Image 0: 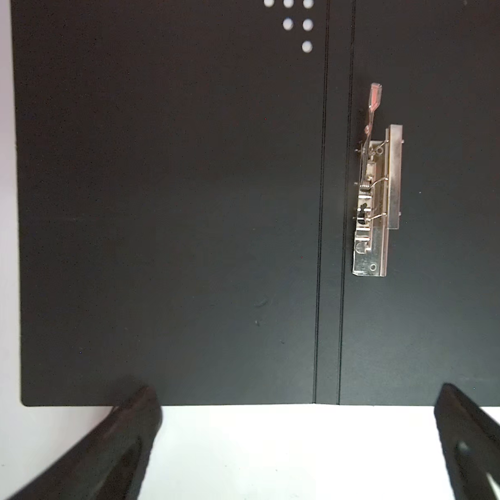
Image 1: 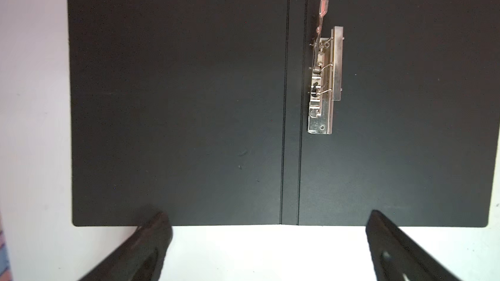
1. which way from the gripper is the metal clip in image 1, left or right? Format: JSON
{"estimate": "right"}
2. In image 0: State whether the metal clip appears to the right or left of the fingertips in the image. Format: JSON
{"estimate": "right"}
